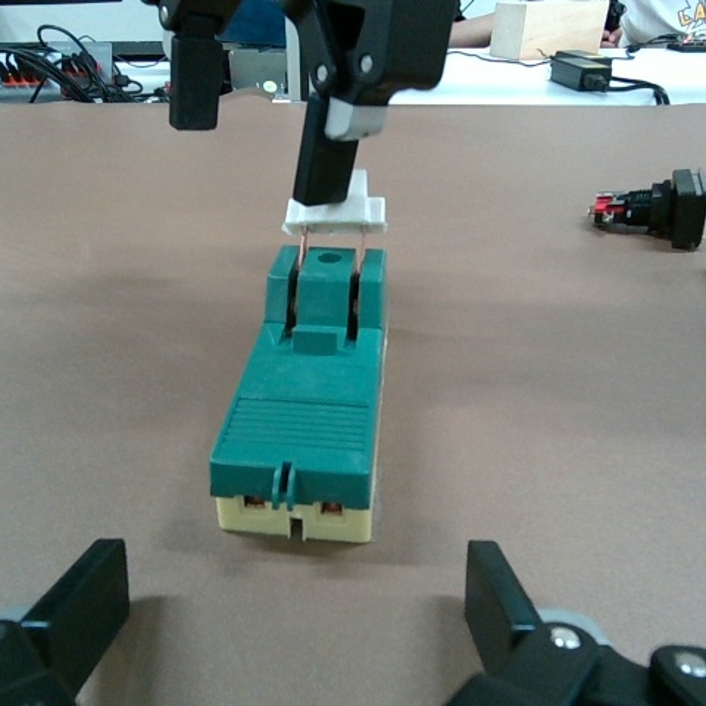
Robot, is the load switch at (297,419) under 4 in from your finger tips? Yep.
